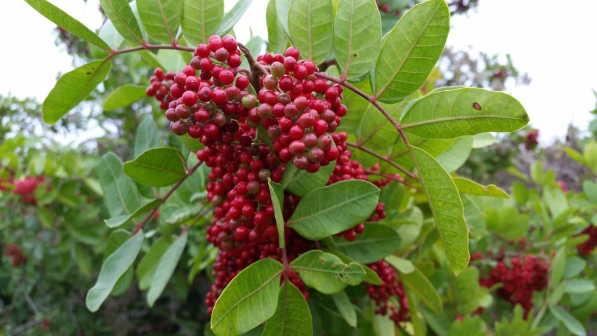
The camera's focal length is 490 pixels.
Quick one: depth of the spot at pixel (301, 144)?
Roughly 20.9 centimetres
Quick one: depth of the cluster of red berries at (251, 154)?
Roughly 24.4 centimetres
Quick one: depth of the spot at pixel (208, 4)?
Roughly 25.6 centimetres
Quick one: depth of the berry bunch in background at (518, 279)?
Roughly 50.5 centimetres
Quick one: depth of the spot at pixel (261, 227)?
Roughly 24.0 centimetres
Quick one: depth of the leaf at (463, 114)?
Roughly 20.9 centimetres
